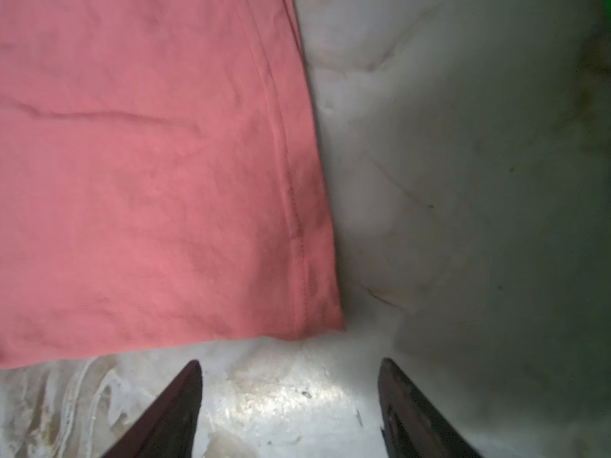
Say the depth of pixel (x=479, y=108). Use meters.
0.100m or so.
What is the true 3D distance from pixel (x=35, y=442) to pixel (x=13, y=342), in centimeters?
5.9cm or so.
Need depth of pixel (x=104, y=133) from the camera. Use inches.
Roughly 5.3in from the viewpoint.
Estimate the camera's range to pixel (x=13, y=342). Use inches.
Maybe 6.0in.
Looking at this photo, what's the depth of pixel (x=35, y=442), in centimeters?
About 15.0cm.
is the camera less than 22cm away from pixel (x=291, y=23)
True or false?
true
